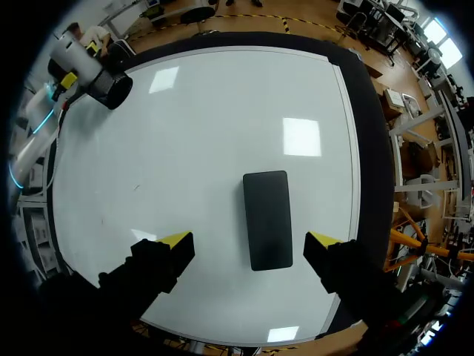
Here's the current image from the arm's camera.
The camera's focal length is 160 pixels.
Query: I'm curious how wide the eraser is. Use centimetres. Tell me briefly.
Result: Around 4.5 cm, I'd say.
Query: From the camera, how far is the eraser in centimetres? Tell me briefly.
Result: It's roughly 15.2 cm from the lens.
